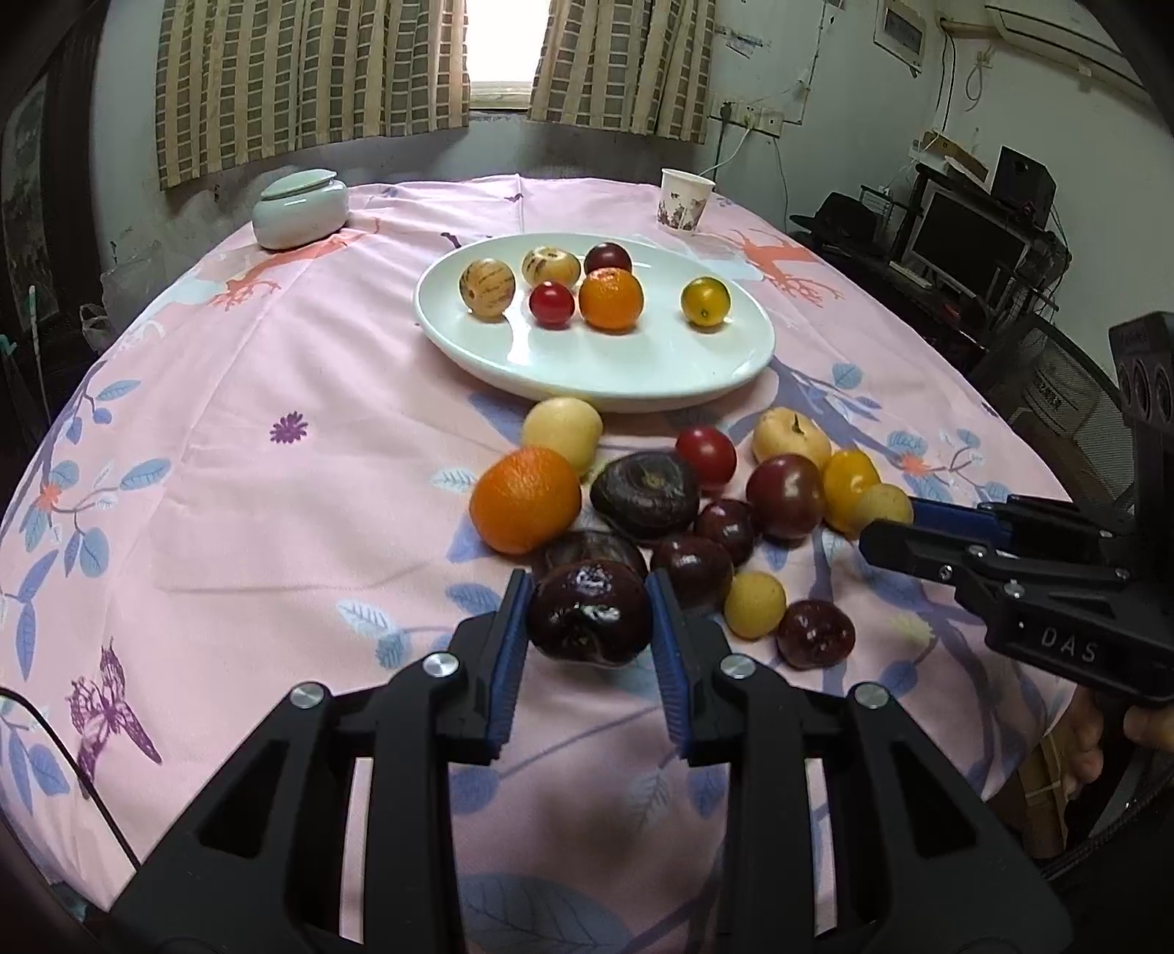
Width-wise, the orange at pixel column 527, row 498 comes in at 1.7 in.
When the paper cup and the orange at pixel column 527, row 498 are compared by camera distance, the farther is the paper cup.
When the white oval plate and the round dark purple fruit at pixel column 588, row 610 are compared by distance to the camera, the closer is the round dark purple fruit.
